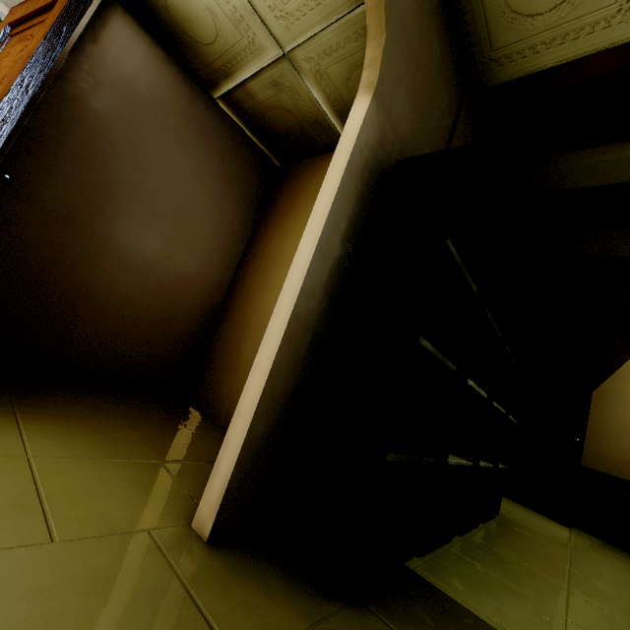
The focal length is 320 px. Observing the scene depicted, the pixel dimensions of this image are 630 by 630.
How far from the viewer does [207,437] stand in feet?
7.09

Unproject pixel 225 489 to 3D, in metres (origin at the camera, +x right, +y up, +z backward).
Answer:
(-0.30, -0.58, -1.05)

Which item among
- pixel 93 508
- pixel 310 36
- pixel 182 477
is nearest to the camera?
pixel 93 508

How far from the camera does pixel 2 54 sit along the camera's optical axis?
5.78ft

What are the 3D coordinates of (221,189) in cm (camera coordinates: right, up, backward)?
(-93, 126, -317)

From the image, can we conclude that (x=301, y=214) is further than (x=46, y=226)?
Yes

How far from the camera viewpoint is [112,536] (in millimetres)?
899

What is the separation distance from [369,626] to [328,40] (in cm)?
302

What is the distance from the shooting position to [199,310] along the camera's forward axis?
10.3 feet

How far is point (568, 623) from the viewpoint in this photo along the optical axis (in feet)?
4.42

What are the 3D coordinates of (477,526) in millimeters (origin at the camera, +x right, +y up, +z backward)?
(1219, -1580, -2357)

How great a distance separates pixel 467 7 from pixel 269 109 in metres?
1.71

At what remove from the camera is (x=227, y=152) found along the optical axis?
3.16 metres

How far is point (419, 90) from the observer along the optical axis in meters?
1.67

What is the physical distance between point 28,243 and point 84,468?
5.92 feet

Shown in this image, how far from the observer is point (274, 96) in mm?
2736

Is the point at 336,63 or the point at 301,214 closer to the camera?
the point at 336,63

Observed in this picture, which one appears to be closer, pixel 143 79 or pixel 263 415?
pixel 263 415

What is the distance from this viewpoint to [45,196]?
2203 mm

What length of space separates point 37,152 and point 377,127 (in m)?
2.30

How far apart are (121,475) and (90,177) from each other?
7.27ft

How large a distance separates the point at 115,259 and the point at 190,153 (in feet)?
3.90

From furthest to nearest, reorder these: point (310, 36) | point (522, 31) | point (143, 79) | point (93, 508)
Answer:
point (143, 79)
point (310, 36)
point (522, 31)
point (93, 508)
